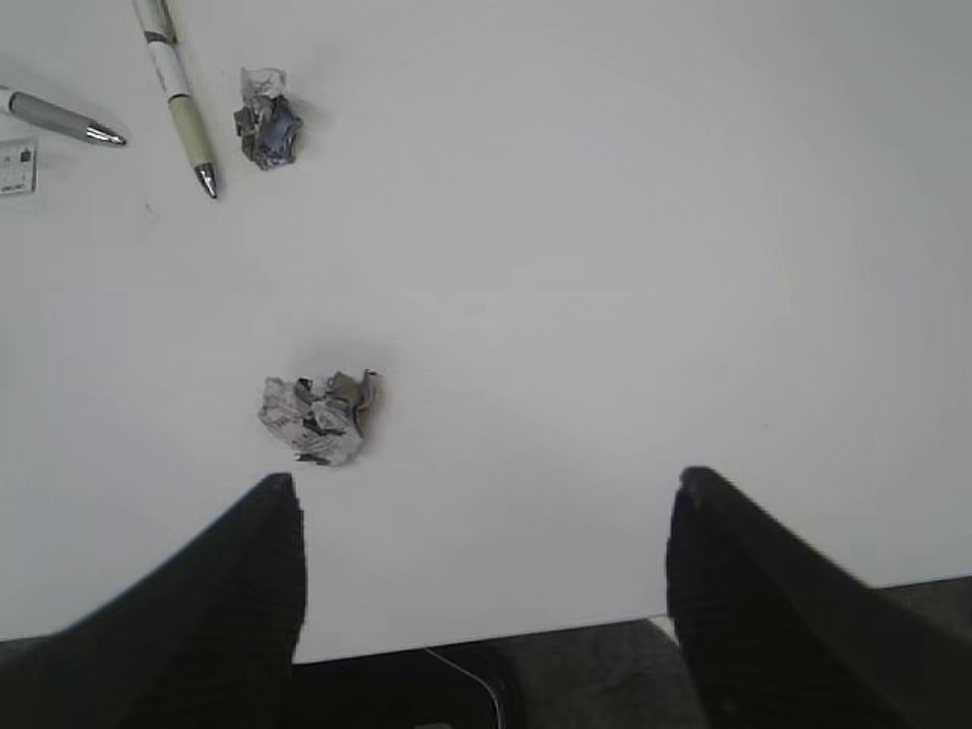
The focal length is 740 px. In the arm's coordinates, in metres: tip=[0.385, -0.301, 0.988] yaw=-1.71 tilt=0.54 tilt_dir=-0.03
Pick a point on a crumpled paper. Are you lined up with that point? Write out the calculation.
Crumpled paper: at (321, 418)
Going straight down, the gripper lands at: (504, 444)
Offset right in the picture ≈ -0.077 m
Offset up in the picture ≈ 0.012 m
Picture right, in the arm's axes = (cos(yaw), sin(yaw)) = (cos(-1.71), sin(-1.71)) = (-0.139, -0.990)
Picture up, in the arm's axes = (-sin(yaw), cos(yaw)) = (0.990, -0.139)
Move = offset right × picture right + offset up × picture up = -0.077 × (-0.139, -0.990) + 0.012 × (0.990, -0.139) = (0.023, 0.075) m
New position = tip + move = (0.385, -0.301) + (0.023, 0.075) = (0.408, -0.226) m
Length of the move = √(0.023² + 0.075²) = 0.078 m
Lined up (within 0.02 m)? 0.078 ≥ 0.02, so no
